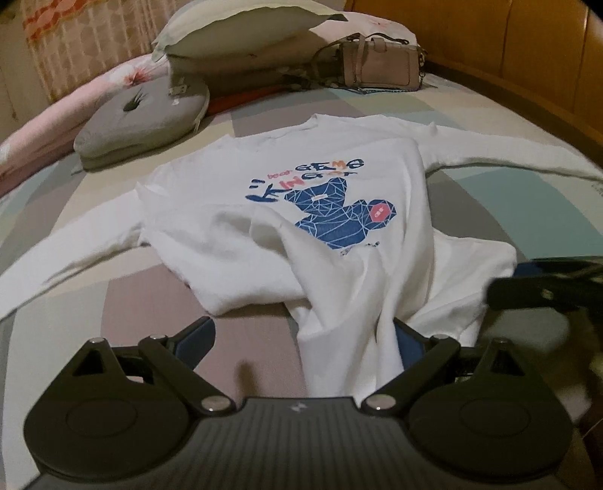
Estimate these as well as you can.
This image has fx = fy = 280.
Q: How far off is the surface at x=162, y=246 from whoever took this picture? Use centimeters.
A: I'd estimate 26.0 cm.
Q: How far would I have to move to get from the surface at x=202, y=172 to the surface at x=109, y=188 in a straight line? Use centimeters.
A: Somewhere around 18.8 cm.
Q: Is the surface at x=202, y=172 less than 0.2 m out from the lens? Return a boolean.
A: False
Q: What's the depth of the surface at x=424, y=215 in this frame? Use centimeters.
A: It's roughly 22.9 cm from the lens.
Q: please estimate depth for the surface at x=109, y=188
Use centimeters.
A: It's 39.1 cm away.
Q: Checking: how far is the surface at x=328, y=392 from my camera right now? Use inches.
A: About 5.7 in from the camera.
